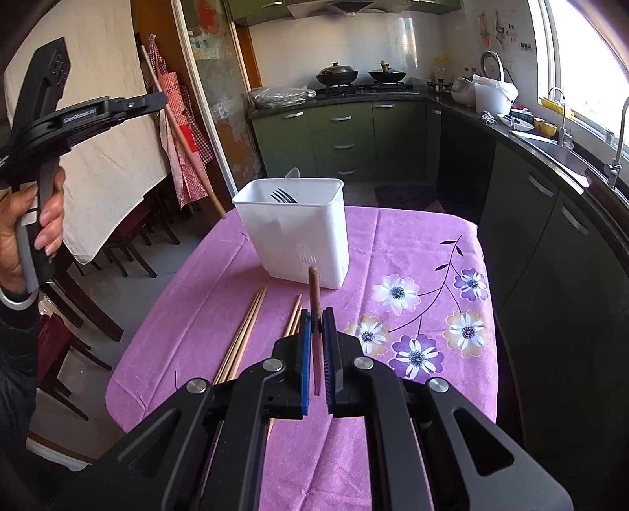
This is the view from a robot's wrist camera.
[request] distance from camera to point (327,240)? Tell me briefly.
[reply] 29.4 centimeters.
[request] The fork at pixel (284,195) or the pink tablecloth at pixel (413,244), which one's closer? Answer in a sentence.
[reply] It's the fork.
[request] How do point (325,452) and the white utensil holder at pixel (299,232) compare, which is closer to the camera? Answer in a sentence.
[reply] Point (325,452) is nearer.
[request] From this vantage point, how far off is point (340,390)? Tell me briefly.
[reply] 7.1 centimeters.
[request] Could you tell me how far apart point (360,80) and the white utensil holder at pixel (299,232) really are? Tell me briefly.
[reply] Estimated: 204.4 centimeters.
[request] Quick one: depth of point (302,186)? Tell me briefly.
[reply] Approximately 31.5 centimeters.
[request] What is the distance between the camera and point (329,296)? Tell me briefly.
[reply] Around 36.2 centimeters.
